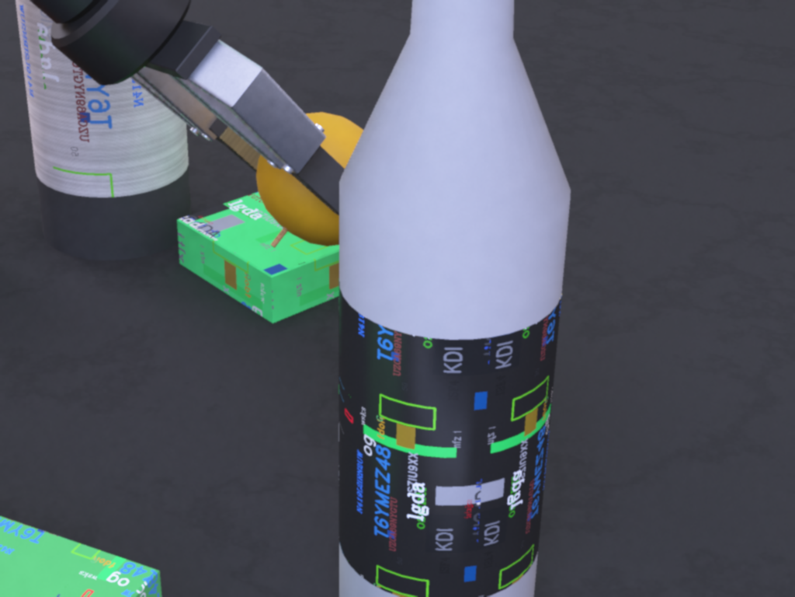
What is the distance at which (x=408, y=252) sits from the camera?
1.411 feet

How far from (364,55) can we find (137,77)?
0.474 meters

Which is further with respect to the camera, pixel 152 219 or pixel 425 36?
pixel 152 219

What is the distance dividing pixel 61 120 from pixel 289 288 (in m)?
0.157

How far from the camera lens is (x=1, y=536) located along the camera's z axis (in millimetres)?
460

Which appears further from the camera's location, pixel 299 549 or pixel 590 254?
pixel 590 254

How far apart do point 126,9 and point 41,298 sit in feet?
0.837

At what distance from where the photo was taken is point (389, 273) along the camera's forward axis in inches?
17.23

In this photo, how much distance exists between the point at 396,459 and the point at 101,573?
103 millimetres

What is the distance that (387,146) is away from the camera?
16.96 inches

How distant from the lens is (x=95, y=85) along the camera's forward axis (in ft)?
2.447

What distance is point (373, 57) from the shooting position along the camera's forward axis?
3.614 ft

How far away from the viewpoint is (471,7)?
412mm

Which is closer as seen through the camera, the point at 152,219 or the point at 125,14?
the point at 125,14

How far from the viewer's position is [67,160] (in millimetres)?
771

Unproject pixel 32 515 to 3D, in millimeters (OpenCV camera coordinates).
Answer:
(-157, 93, 597)

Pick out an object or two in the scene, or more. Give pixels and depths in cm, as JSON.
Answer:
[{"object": "box", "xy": [255, 265], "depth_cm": 73.6}]

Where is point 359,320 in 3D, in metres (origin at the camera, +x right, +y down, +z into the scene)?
(-0.013, 0.007, 0.457)
